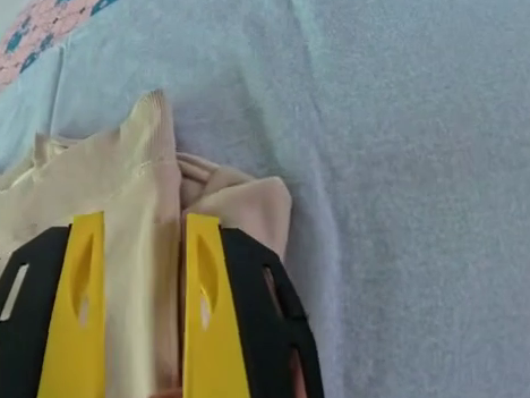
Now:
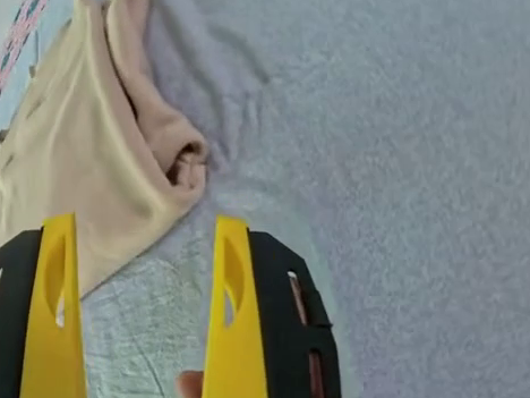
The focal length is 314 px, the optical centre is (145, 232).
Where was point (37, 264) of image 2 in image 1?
moved
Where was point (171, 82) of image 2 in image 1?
out of view
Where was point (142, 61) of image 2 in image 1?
out of view
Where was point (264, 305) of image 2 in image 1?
on the gripper
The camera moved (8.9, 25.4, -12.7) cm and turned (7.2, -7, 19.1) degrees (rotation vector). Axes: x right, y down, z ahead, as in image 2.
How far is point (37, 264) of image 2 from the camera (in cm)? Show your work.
In image 1: it moved, so can't triangulate
Depth ≈ 9.2 cm
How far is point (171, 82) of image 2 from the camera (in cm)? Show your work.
In image 1: out of view, so can't triangulate
Depth ≈ 24.4 cm
